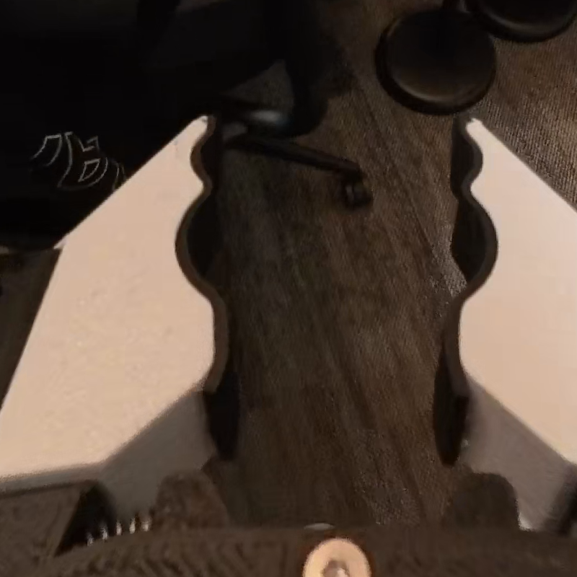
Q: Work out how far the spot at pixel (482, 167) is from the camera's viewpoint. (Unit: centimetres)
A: 10.6cm.
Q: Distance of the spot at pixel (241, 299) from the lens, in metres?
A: 1.066m.
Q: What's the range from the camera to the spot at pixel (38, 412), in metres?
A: 0.074m.
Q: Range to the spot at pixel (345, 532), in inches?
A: 2.3in.
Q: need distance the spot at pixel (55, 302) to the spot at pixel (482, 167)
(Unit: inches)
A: 3.0in.
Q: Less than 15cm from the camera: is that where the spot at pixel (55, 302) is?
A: Yes.
